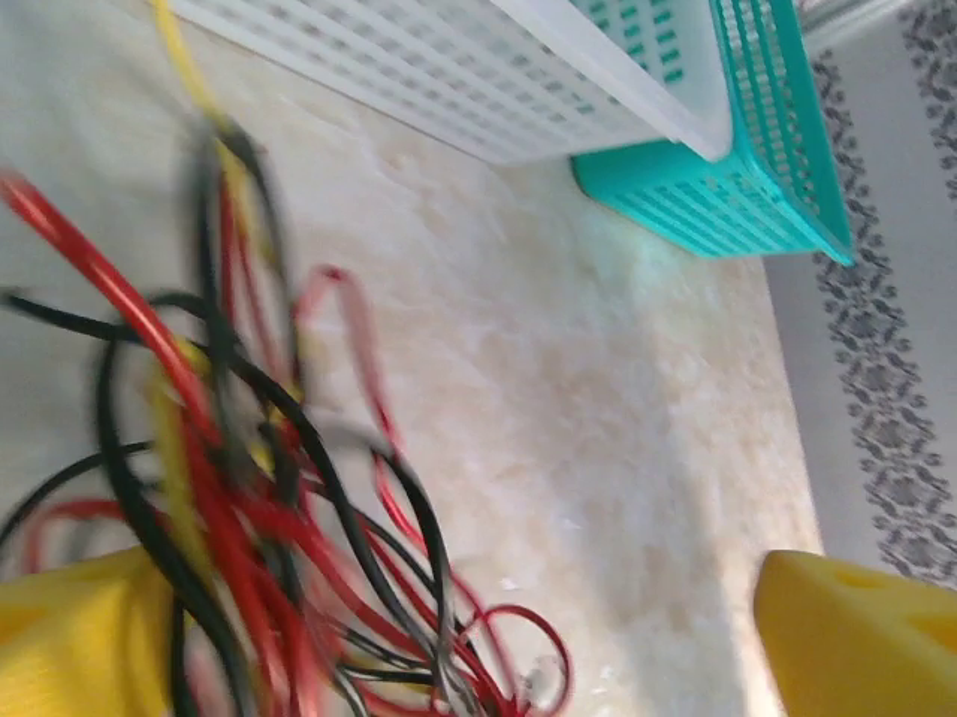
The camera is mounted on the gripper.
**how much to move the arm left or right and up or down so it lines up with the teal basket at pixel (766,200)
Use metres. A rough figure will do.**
0.16 right / 0.01 up

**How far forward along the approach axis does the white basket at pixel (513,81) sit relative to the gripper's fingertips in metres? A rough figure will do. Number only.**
0.16

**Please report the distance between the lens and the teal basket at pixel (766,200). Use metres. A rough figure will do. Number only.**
0.31

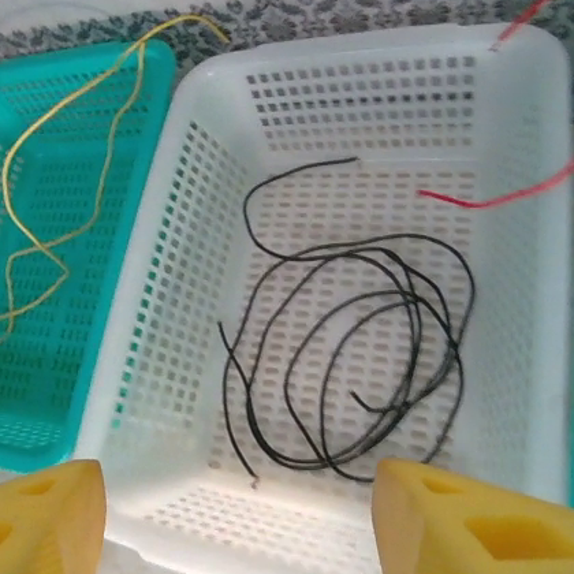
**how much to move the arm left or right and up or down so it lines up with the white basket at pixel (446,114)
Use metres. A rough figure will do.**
0.15 right / 0.01 up

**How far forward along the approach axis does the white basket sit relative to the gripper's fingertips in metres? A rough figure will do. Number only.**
0.34

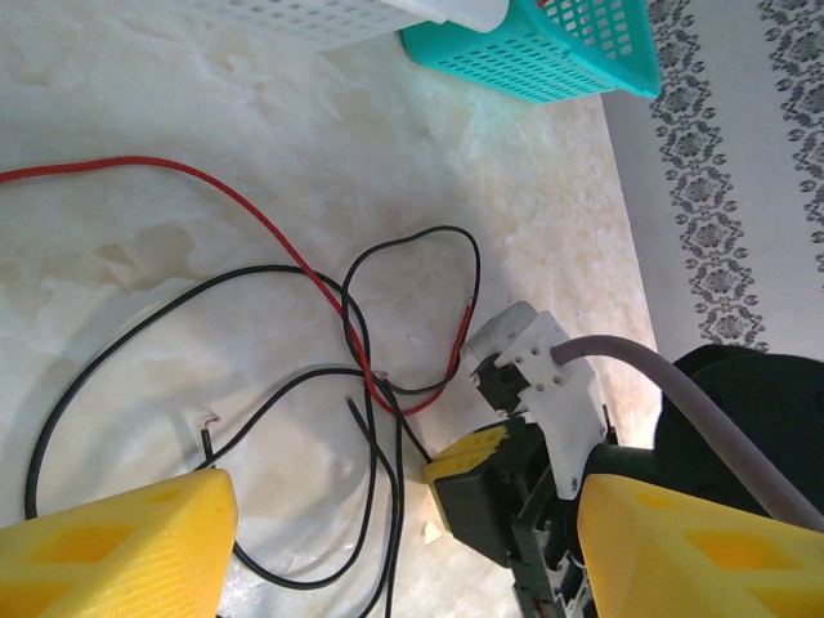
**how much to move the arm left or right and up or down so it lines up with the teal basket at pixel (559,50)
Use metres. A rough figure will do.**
0.09 right / 0.08 up

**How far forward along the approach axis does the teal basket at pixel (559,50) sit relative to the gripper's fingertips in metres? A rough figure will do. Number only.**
0.28

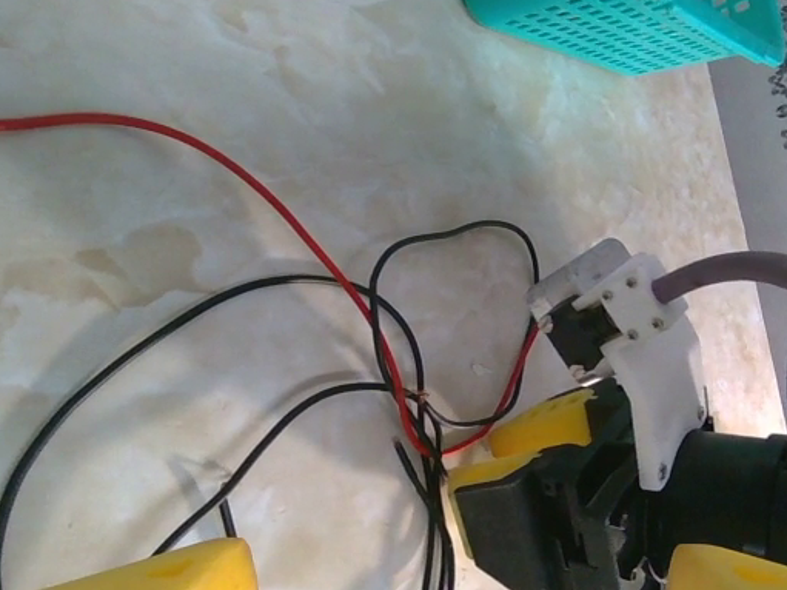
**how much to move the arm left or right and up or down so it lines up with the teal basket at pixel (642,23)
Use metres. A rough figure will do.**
0.10 right / 0.09 up

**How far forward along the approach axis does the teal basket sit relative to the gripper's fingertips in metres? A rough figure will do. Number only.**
0.32

